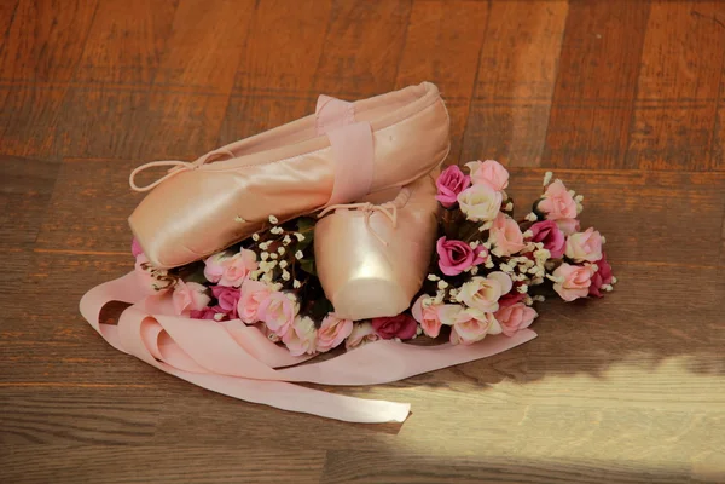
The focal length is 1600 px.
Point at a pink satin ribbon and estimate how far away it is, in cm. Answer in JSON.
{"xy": [265, 359], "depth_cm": 108.5}
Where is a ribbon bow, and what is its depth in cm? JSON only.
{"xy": [174, 168], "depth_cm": 110.3}
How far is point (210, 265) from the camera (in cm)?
108.9
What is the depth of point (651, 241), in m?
1.119
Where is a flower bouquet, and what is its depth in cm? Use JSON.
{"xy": [299, 323], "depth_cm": 107.5}
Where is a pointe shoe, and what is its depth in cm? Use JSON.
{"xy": [290, 172], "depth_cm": 107.3}
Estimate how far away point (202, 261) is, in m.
1.115
